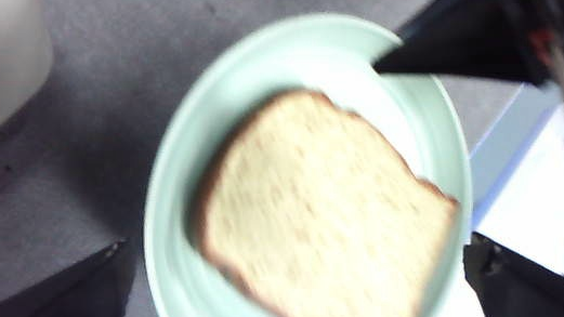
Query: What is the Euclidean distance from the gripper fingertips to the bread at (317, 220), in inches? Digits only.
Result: 3.6
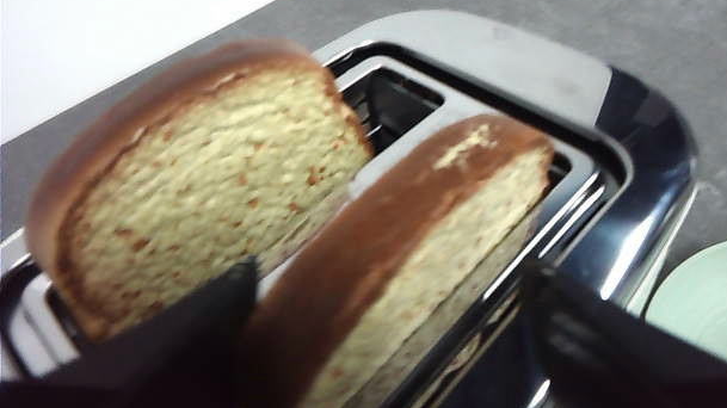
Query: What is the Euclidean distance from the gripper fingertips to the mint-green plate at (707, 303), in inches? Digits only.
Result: 10.7
